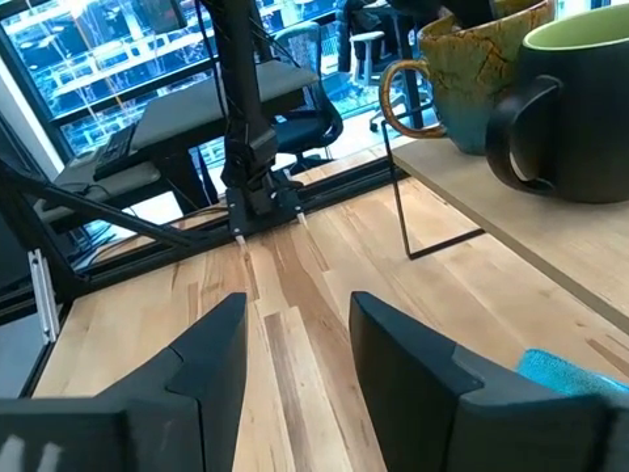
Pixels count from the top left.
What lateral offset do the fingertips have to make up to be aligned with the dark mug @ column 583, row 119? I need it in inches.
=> right 6.9 inches
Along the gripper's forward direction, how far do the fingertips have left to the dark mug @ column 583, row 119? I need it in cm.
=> 15.7 centimeters
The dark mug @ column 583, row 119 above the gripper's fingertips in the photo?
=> yes
